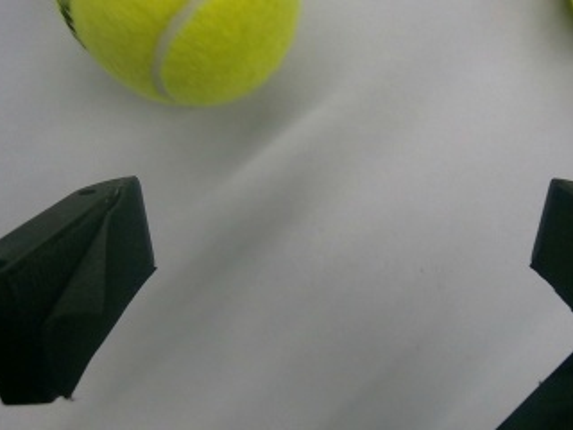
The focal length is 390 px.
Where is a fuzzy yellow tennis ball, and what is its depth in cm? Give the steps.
Pixel: (192, 51)
Edges: (90, 52), (285, 52)
Span in the image = 285 − 90 = 195 px
Physical span ≈ 5.1 cm
Depth = focal length × physical span ÷ span in the image = 390 × 5.1 ÷ 195 = 10.2 cm
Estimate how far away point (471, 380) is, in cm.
19.8
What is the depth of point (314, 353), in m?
0.175
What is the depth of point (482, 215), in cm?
18.7
